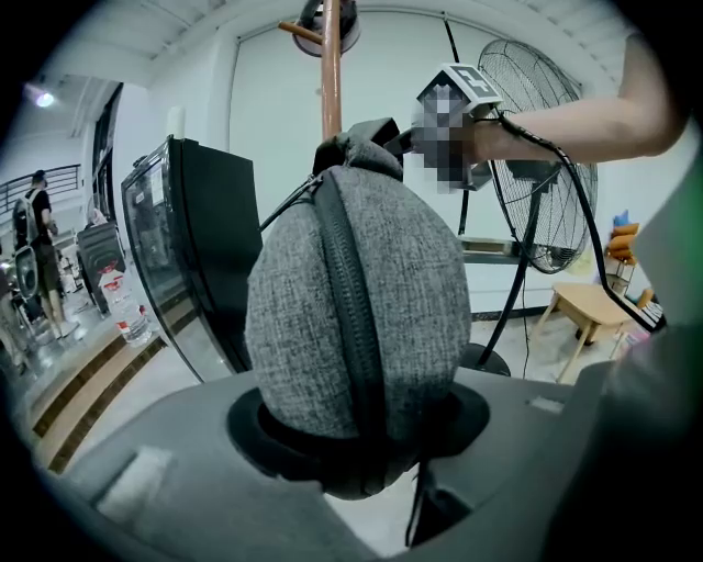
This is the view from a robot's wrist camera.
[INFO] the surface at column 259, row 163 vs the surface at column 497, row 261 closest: The surface at column 259, row 163
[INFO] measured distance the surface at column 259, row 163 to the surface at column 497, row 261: 82.8 inches
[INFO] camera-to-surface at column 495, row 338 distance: 25.1 inches
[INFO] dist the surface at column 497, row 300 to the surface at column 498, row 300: 0.4 inches
